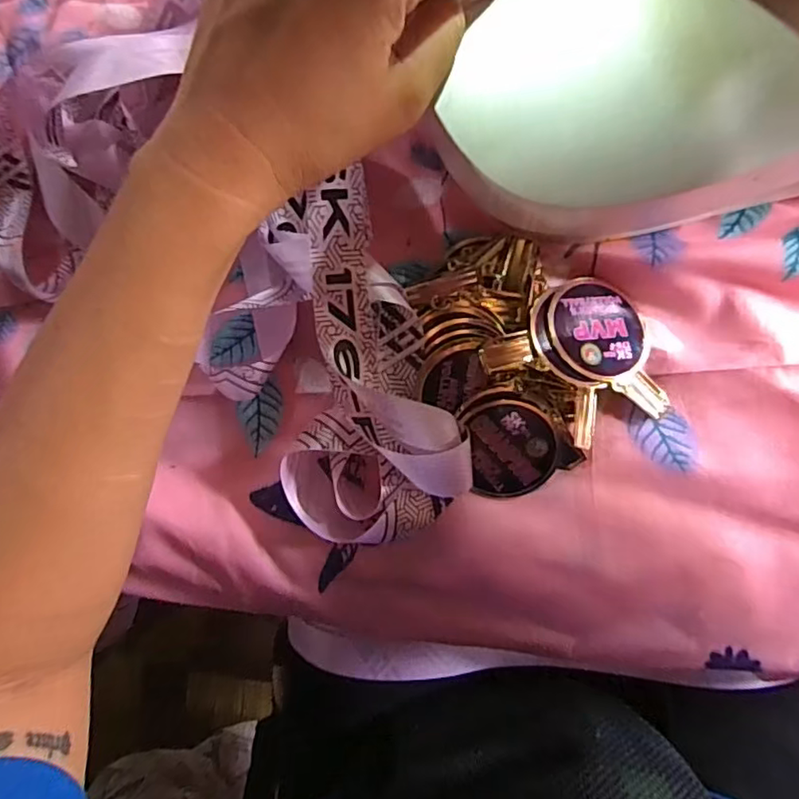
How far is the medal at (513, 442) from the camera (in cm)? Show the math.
Opposite edges: (470, 455), (585, 455)
Actual span ≈ 5.4 cm
Span in the image = 585 - 470 = 115 px
Focal length ≈ 590 px
Depth = focal length × actual span / span in the image = 590 × 5.4 / 115 = 27.7 cm
